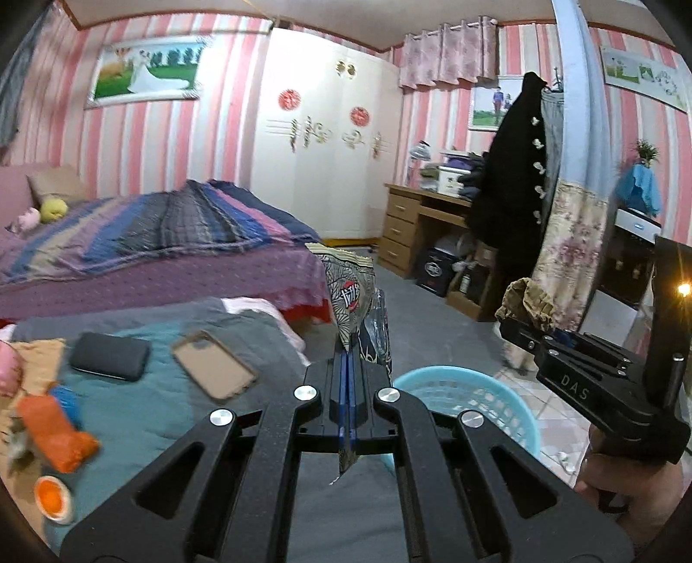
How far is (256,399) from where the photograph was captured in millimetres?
298

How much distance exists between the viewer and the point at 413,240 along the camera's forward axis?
2.014m

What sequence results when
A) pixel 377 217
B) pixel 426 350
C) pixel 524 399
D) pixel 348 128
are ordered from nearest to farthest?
pixel 524 399 < pixel 426 350 < pixel 348 128 < pixel 377 217

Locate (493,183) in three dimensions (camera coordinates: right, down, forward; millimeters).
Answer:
(806, -530, 1232)

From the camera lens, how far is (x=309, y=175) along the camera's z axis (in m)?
2.278

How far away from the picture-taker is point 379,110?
235.4cm

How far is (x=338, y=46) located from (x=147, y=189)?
233.4 cm

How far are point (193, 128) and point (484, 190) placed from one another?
2.580m

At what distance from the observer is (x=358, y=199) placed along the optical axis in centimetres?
263.4

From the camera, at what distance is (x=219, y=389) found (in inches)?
11.68

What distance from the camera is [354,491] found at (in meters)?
0.204

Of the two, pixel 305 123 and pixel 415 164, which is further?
pixel 415 164

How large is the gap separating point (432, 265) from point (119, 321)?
1921 mm

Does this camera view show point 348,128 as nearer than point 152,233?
No

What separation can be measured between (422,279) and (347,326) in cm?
199.5

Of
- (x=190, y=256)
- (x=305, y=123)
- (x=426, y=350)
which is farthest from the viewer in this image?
(x=305, y=123)

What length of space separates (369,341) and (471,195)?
5.513 feet

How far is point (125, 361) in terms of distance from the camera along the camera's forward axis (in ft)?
0.912

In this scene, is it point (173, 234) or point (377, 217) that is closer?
point (173, 234)

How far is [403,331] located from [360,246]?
151.0 cm

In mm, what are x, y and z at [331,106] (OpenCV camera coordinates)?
(-130, -1614, 2102)

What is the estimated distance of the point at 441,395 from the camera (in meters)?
0.408

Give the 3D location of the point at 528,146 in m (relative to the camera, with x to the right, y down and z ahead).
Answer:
(0.953, -0.696, 1.023)
